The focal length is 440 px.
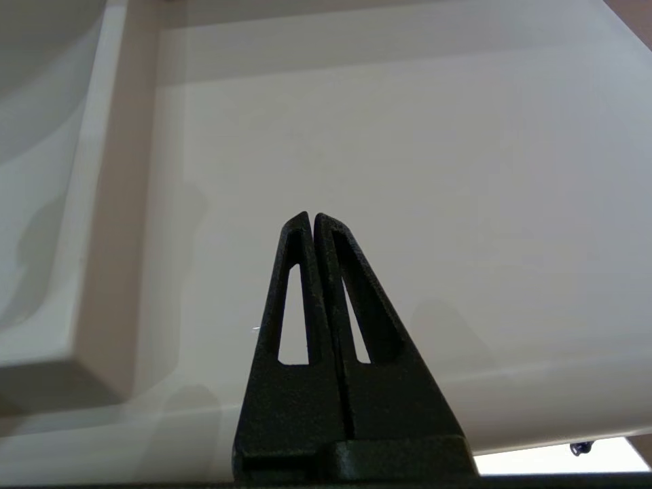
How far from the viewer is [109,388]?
184 mm

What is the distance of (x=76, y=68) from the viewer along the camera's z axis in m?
0.349

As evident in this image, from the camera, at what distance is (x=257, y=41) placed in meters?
0.351

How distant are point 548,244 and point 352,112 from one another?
0.487ft

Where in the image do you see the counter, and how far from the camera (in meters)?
[425,155], 0.286 meters

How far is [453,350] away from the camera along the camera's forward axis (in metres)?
0.219

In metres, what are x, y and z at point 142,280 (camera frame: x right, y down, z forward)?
(-0.102, 0.020, 0.234)

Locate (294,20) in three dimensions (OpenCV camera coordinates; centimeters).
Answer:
(-2.7, -18.7, 36.5)

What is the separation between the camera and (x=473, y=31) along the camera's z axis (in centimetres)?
35.4

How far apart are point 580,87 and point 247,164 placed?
0.776 ft

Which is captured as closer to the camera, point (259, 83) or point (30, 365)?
point (30, 365)

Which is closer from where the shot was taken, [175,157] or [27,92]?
[175,157]

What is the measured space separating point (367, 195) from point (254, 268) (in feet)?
0.270

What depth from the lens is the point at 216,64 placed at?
335 millimetres

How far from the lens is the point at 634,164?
284 mm

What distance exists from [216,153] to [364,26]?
0.173 meters

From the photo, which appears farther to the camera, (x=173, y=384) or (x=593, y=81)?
(x=593, y=81)

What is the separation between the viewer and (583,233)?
0.843ft
